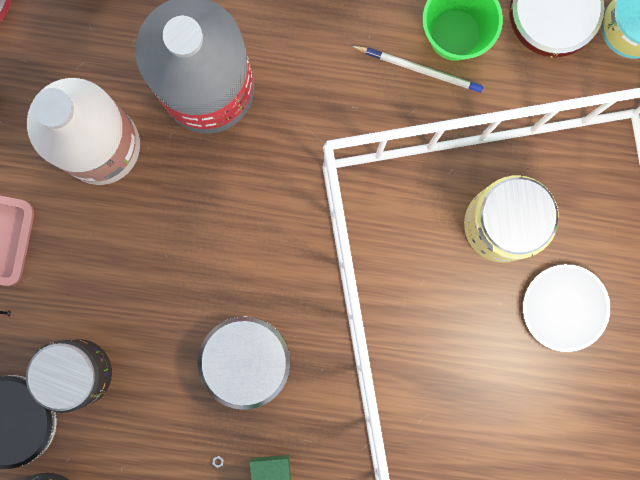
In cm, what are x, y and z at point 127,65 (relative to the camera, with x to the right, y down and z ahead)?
(-18.1, -16.4, 167.4)

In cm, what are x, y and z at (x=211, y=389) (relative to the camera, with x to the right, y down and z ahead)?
(-9.9, 13.7, 162.7)

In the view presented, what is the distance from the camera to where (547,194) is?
1524 millimetres

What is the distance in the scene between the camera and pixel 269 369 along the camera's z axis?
162.7cm

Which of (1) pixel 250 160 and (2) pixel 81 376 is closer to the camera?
(2) pixel 81 376

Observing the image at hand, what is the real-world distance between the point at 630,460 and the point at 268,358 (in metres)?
0.352

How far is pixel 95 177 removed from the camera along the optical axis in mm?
1587

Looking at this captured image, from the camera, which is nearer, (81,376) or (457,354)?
(81,376)

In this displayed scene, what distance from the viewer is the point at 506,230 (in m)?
1.523

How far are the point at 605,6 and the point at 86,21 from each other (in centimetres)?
48.9

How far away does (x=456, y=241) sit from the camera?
166.8 cm

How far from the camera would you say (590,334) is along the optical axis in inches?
64.87

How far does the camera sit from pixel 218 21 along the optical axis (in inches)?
55.85

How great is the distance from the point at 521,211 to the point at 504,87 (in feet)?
0.629

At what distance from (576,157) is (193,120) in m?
0.370

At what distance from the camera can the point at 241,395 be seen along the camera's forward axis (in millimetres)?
1626
